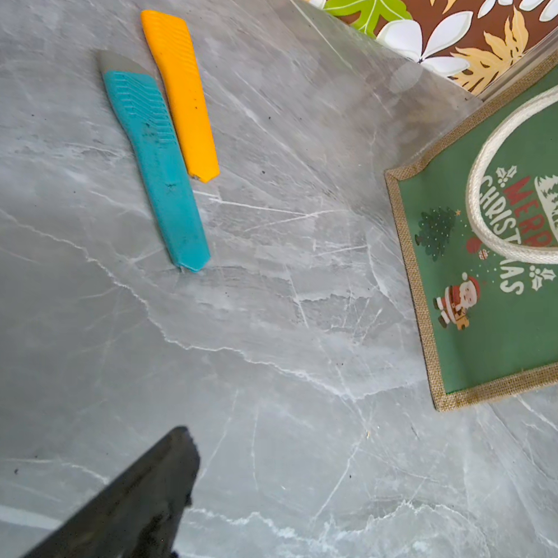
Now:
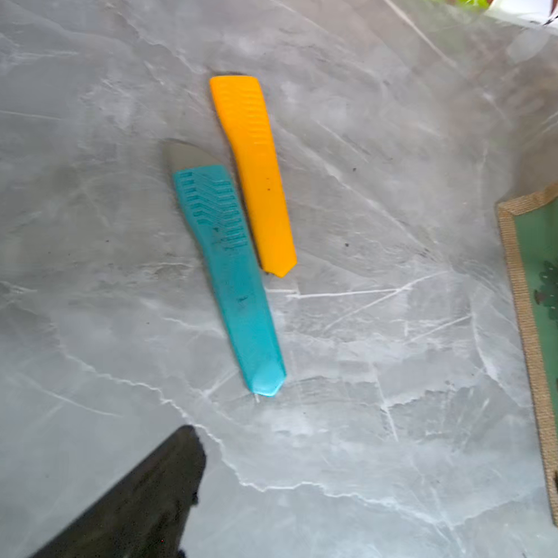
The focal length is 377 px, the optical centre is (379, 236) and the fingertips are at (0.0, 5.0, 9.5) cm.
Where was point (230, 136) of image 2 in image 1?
[159, 60]
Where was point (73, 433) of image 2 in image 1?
out of view
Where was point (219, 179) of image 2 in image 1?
[150, 87]
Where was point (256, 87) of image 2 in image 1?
[184, 27]
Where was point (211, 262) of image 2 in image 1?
[140, 152]
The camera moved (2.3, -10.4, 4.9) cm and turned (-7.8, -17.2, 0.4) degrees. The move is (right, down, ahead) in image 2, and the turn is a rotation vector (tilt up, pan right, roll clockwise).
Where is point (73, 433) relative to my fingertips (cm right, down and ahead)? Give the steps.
Match in image 1: out of view, so can't triangulate
Estimated depth ≈ 18.8 cm
Right of the camera ≈ -15.3 cm
Down from the camera ≈ 9.2 cm
Offset = (right, down, depth) - fingertips = (-15.3, 9.2, 18.8) - (0.0, 5.0, 9.5) = (-15.3, 4.2, 9.3) cm
Is that point where the fingertips would close? no
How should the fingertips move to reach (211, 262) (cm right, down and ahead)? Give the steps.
Match in image 1: (140, 152)
Lens distortion: small
Corrected for the turn = (140, 152) rotated by (7.8, 17.2, -0.4) degrees = (271, 112)
Parallax in y = 112 - 262 = -150 px
Pixels from centre = 112 - 236 = -124 px
Depth = (focal length * move down - pixels from centre * move ahead) / parallax = (377 * (-10.4) - (-124) * 4.9) / (-150) = (-3920.8 - (-607.6)) / (-150) = -3313.2 / (-150) = 22.1 cm
Right of the camera = (x - centre x) * depth / focal length = (211 - 379) * 22.1 / 377 = -9.8 cm
Down from the camera = (y - centre y) * depth / focal length = (262 - 236) * 22.1 / 377 = 1.5 cm
Offset = (right, down, depth) - fingertips = (-9.8, 1.5, 22.1) - (0.0, 5.0, 9.5) = (-9.8, -3.5, 12.6) cm
Is that point where the fingertips would close? no
